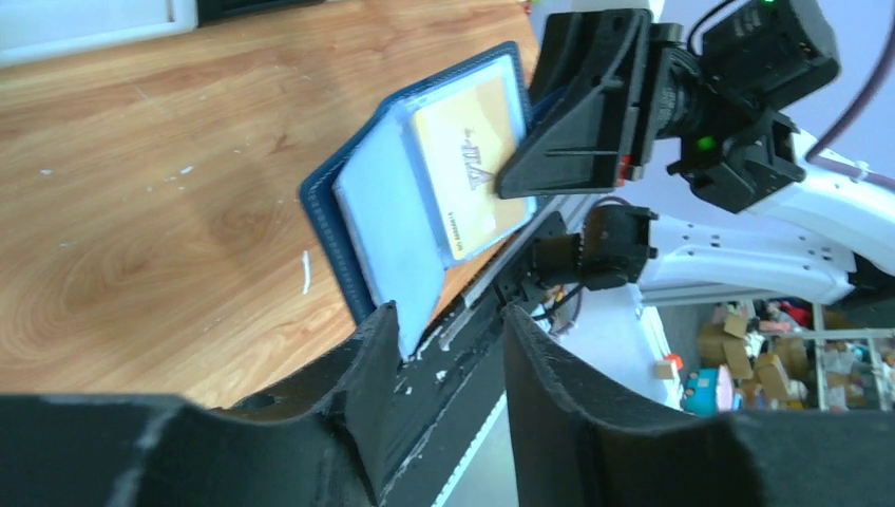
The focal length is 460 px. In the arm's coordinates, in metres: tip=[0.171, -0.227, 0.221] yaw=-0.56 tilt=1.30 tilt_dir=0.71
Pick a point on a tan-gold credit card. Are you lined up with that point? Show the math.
Tan-gold credit card: at (461, 126)
Going straight down, the gripper lands at: (208, 346)
Offset right in the picture ≈ 0.039 m
Offset up in the picture ≈ 0.100 m
Picture right, in the arm's axes = (cos(yaw), sin(yaw)) = (cos(-0.56), sin(-0.56)) = (0.847, -0.531)
Picture up, in the arm's axes = (-sin(yaw), cos(yaw)) = (0.531, 0.847)
Move = offset right × picture right + offset up × picture up = 0.039 × (0.847, -0.531) + 0.100 × (0.531, 0.847) = (0.086, 0.064) m
Goal = tip + move = (0.171, -0.227) + (0.086, 0.064) = (0.257, -0.163) m
Length of the move = √(0.086² + 0.064²) = 0.107 m
Lined up (within 0.02 m)? 0.107 ≥ 0.02, so no
